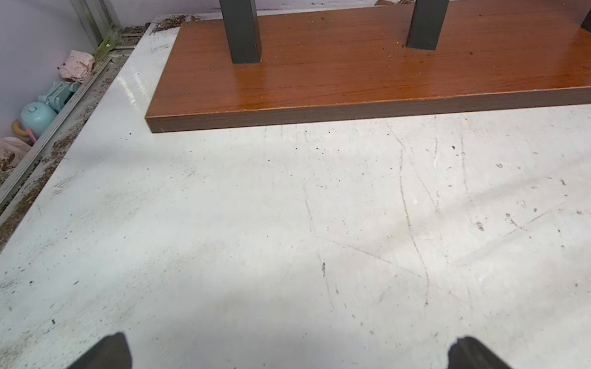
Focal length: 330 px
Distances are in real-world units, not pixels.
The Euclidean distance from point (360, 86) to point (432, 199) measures 102 millimeters.
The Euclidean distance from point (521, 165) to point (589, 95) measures 92 millimeters.
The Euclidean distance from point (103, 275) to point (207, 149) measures 105 millimeters.
